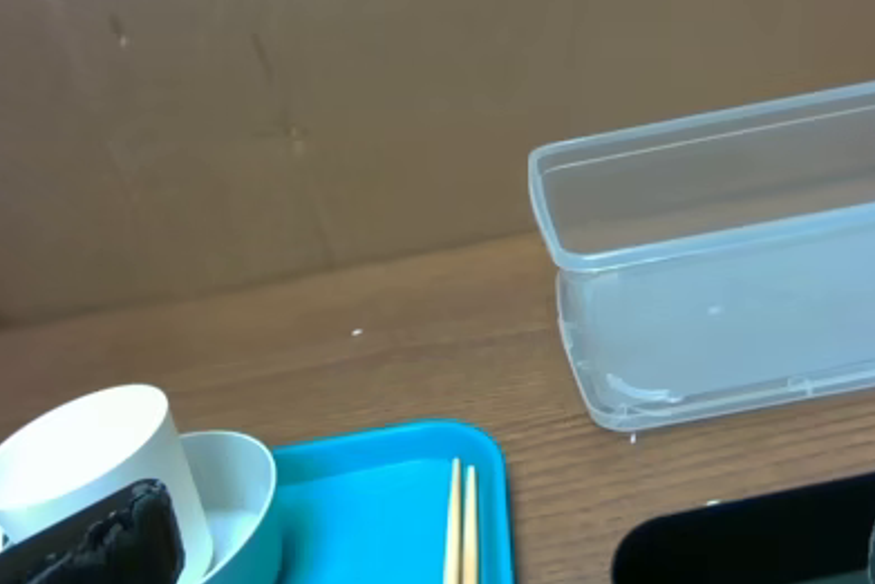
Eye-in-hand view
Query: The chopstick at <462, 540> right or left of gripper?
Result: left
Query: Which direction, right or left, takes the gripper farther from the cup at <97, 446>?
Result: right
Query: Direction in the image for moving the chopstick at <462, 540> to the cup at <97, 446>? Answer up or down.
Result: up
